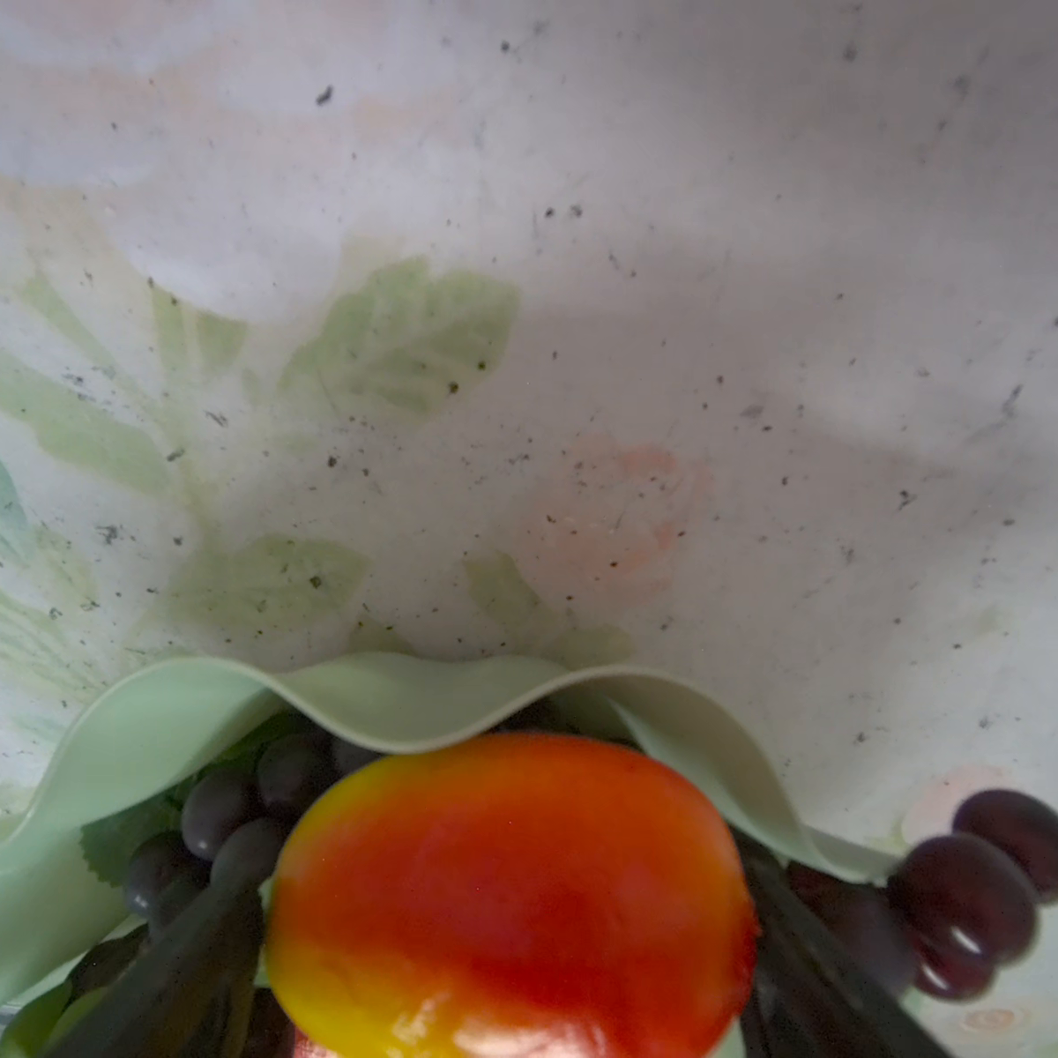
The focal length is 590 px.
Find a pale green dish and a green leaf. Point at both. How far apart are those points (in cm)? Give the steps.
Pale green dish: at (30, 905), depth ≈ 13.7 cm
Green leaf: at (413, 339), depth ≈ 12.3 cm
Difference in the image plane ≈ 14.8 cm
Depth difference = 13.7 − 12.3 = 1.4 cm
Straight-line distance = √(difference in the image plane² + depth difference²) = √(14.8² + 1.4²) = 14.9 cm
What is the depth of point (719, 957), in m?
0.07
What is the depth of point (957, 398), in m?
0.12
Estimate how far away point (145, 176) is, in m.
0.11
